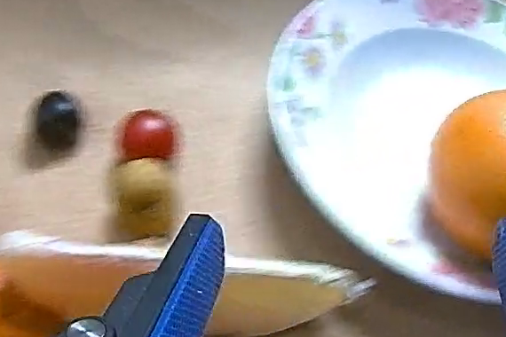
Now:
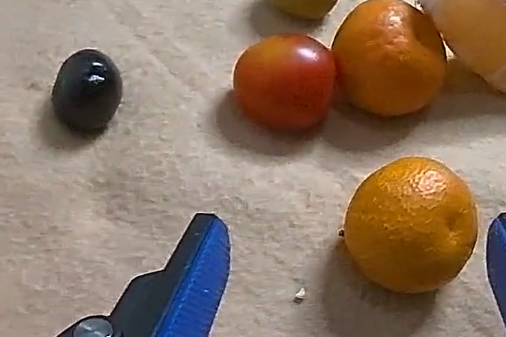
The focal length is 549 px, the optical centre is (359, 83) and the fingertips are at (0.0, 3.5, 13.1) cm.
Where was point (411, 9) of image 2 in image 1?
[1, 284]
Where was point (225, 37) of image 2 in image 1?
out of view
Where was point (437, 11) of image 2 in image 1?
[23, 287]
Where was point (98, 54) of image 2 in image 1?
out of view
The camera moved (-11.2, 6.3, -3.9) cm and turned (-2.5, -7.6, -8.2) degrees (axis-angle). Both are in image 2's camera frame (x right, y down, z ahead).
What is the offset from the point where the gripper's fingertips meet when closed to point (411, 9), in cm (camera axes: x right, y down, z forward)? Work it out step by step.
Match in image 1: (1, 284)
Lens distortion: too large to triangulate
Depth by eye ≈ 18.2 cm
Right of the camera = (x - centre x) × depth / focal length = (411 - 359) × 18.2 / 549 = 1.7 cm
Down from the camera = (y - centre y) × depth / focal length = (9 - 83) × 18.2 / 549 = -2.5 cm
Offset = (right, down, depth) - fingertips = (1.7, -2.5, 18.2) - (0.0, 3.5, 13.1) = (1.7, -6.0, 5.1) cm
Is that point where the fingertips would close? no
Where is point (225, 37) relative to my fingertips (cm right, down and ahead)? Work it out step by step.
Match in image 1: out of view, so can't triangulate
Depth by eye ≈ 19.1 cm
Right of the camera = (x - centre x) × depth / focal length = (225 - 359) × 19.1 / 549 = -4.7 cm
Down from the camera = (y - centre y) × depth / focal length = (37 - 83) × 19.1 / 549 = -1.6 cm
Offset = (right, down, depth) - fingertips = (-4.7, -1.6, 19.1) - (0.0, 3.5, 13.1) = (-4.7, -5.1, 6.0) cm
Is that point where the fingertips would close? no
